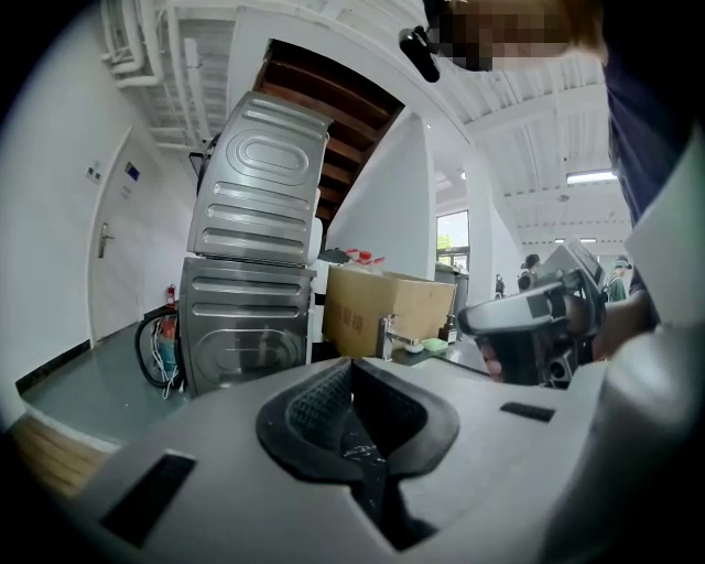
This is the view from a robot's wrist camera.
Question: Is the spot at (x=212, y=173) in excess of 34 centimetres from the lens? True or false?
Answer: True.

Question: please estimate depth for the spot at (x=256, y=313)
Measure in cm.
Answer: 58.4 centimetres.

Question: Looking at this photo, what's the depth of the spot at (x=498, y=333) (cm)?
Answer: 11.5 centimetres.

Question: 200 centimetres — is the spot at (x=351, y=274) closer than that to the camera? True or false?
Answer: True.

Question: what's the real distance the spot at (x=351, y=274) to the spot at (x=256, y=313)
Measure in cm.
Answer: 45.6 centimetres.

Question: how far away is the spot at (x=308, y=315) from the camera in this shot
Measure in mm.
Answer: 713 millimetres.

